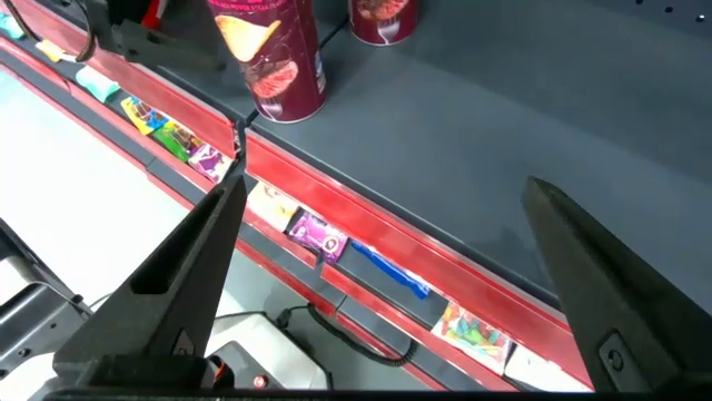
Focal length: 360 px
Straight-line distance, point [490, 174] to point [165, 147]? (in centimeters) 76.5 cm
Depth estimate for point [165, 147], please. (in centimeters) 82.4 cm
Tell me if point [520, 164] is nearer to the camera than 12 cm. no
